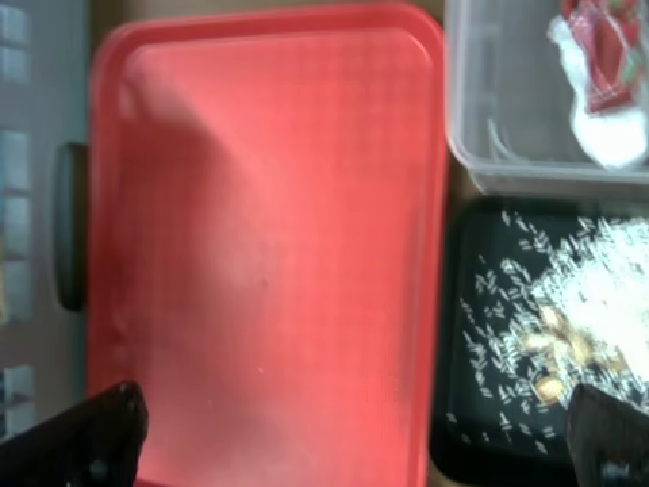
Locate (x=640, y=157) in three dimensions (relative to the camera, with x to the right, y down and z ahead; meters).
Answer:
(0.177, -0.048, 0.232)

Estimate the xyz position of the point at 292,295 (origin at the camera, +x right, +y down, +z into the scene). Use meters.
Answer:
(-0.024, 0.041, 0.347)

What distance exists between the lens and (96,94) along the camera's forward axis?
39.2 centimetres

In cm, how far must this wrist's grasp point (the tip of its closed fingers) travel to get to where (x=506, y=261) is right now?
23.2

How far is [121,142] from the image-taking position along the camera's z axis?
396 mm

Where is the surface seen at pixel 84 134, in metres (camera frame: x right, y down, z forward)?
(-0.213, -0.097, 0.405)

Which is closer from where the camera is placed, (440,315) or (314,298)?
(440,315)

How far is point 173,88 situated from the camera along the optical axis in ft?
1.24

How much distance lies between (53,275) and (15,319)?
1.74 inches

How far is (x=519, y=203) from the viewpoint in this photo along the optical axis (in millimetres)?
286

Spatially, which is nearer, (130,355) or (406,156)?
(406,156)

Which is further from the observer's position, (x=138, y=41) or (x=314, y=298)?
(x=138, y=41)

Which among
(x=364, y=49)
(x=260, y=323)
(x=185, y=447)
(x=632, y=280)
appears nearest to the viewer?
(x=632, y=280)

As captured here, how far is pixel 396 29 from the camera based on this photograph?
1.019ft

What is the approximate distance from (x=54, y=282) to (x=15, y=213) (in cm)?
6.6

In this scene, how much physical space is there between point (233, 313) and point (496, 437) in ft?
0.72

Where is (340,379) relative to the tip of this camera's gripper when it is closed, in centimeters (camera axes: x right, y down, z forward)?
(0.6, 7.0, 24.2)

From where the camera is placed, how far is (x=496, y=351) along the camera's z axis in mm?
297

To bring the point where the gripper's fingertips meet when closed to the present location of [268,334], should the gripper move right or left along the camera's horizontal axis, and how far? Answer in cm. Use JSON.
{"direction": "left", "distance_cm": 5.1}

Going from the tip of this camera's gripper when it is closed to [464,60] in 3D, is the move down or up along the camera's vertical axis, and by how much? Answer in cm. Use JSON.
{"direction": "up", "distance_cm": 12.3}

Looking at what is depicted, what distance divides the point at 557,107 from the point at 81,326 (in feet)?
1.41

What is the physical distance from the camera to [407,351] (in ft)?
1.05

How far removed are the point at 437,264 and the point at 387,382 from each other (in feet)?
0.33

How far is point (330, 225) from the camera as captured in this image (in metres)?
0.34

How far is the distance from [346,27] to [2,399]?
1.281 feet

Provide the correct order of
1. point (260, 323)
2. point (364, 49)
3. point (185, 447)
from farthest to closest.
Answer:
1. point (185, 447)
2. point (260, 323)
3. point (364, 49)

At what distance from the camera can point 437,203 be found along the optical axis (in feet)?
0.96
